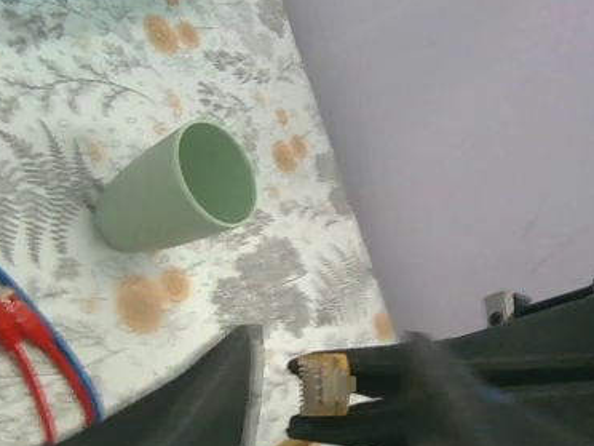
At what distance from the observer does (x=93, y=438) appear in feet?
0.271

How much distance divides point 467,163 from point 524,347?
0.625 metres

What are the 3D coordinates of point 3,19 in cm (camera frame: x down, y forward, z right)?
(-14.3, 46.6, -20.8)

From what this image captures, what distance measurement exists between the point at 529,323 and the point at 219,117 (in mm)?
510

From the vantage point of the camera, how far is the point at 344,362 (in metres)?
0.156

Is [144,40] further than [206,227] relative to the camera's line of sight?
Yes

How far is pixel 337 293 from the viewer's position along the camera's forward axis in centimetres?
70.3

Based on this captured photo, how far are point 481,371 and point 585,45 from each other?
0.628m

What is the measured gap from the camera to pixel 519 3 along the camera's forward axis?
2.318ft

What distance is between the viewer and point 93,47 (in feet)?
1.728

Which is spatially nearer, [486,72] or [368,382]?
[368,382]

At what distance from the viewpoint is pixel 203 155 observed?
1.518ft

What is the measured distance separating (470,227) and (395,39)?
0.251m

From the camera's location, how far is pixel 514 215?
2.400 ft

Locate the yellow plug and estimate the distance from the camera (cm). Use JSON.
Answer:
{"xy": [324, 382], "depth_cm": 15.2}

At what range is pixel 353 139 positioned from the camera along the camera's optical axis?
0.824 m

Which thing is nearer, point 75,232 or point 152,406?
point 152,406

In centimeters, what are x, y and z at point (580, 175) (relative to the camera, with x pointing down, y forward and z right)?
(-5.4, 68.9, 31.8)

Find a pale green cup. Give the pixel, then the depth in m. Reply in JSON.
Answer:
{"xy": [173, 187], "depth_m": 0.405}
